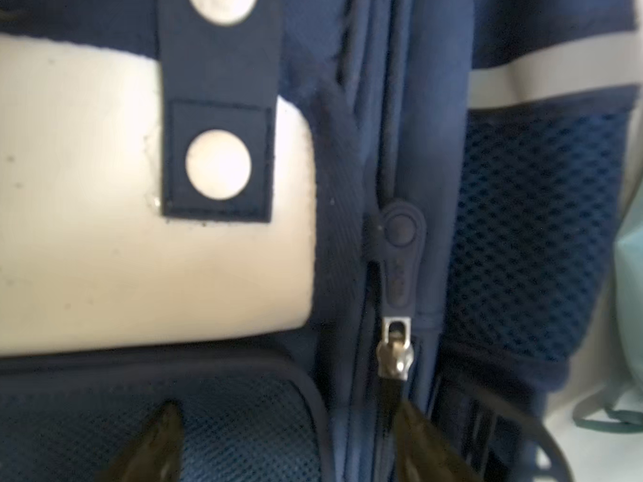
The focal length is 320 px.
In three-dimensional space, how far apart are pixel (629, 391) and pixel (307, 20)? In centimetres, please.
I'd say 24 centimetres.
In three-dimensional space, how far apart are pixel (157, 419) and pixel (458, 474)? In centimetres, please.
I'd say 7 centimetres.
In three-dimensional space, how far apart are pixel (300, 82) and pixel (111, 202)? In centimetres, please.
I'd say 6 centimetres.
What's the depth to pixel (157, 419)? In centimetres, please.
Roughly 8 centimetres from the viewpoint.
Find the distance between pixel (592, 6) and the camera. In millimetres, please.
The camera is 84 millimetres from pixel (592, 6).
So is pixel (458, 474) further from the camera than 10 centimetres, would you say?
no
